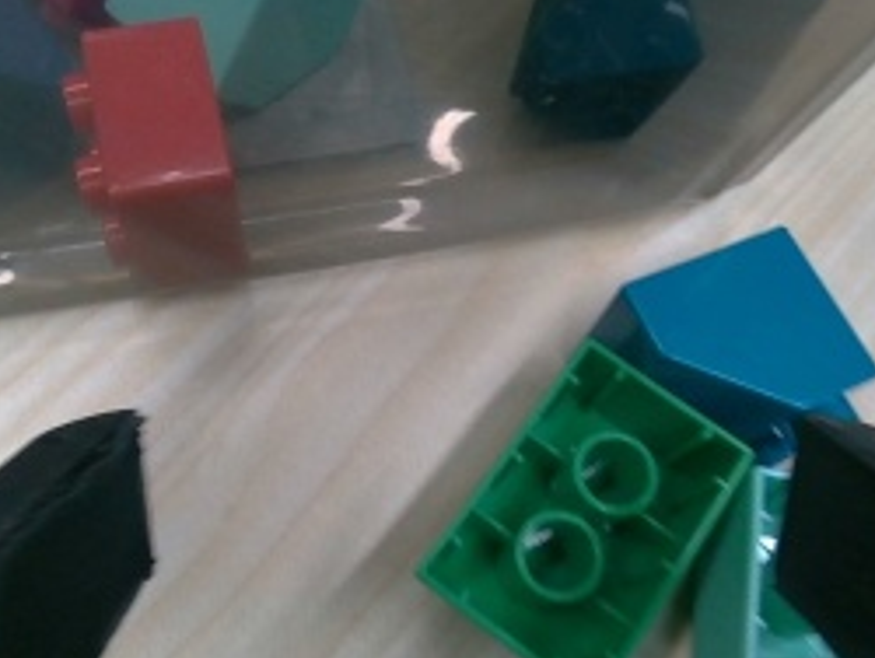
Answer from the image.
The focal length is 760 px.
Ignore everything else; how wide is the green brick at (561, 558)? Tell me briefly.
It measures about 3.1 centimetres.
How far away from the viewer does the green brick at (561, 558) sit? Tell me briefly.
It's 11.6 centimetres away.
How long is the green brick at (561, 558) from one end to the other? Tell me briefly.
I'd say 4.6 centimetres.
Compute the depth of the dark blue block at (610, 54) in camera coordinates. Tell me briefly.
10.9 centimetres, roughly.
